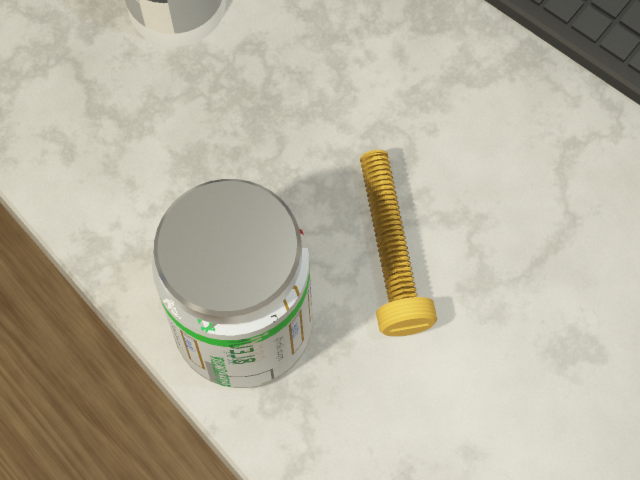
Relative to the camera, the jar @ <234, 282> sits at a depth of 0.678 m.
The bolt @ <393, 253> lies at roughly 0.780 m from the camera.
The estimated distance from the bolt @ <393, 253> to the jar @ <234, 282> is 0.129 m.
When point <228, 313> and point <160, 304> are compared by distance to the camera, the closer is point <228, 313>.
